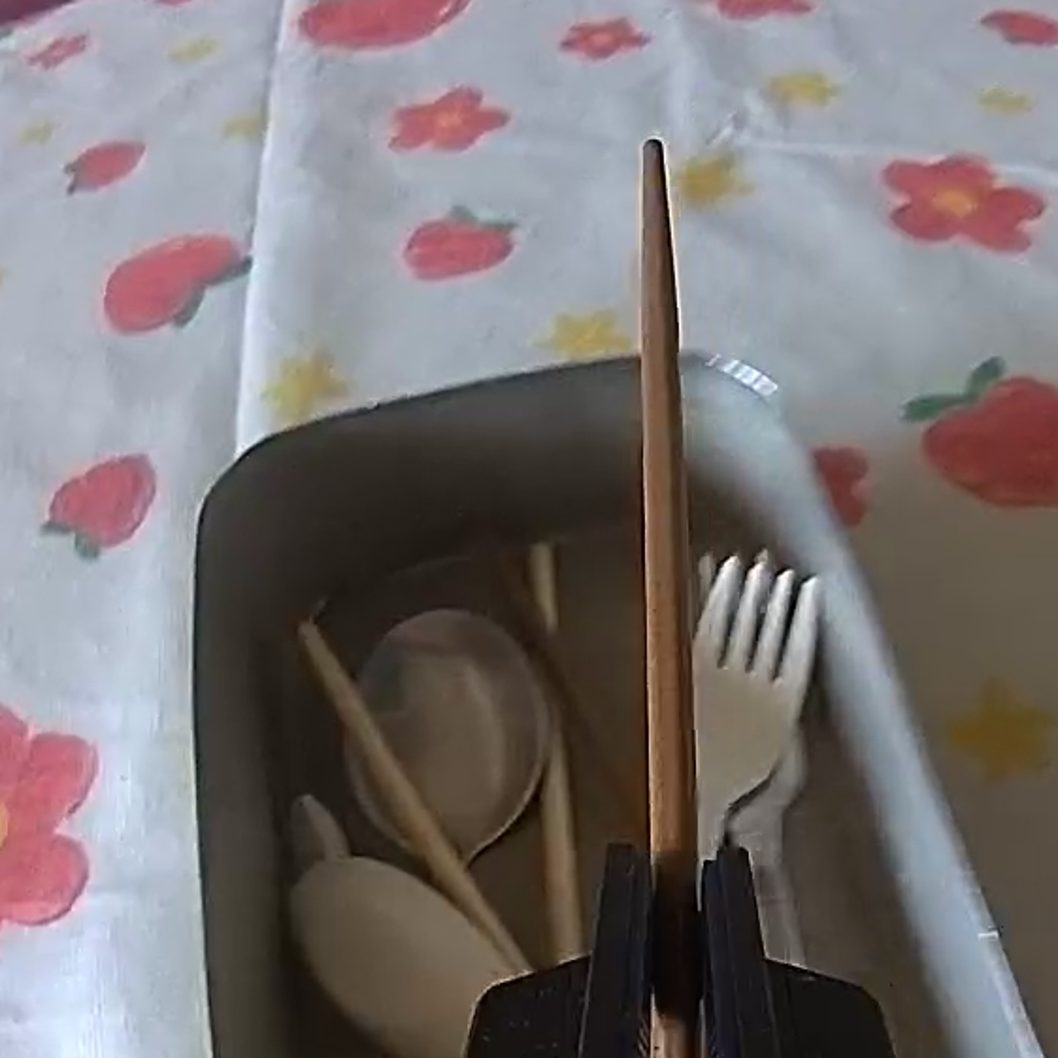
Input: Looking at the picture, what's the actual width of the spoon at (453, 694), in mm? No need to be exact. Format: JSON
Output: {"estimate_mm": 33}
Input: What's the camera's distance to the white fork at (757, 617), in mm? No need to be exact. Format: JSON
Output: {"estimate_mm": 239}
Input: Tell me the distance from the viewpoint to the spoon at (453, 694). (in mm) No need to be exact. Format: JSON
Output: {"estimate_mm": 226}
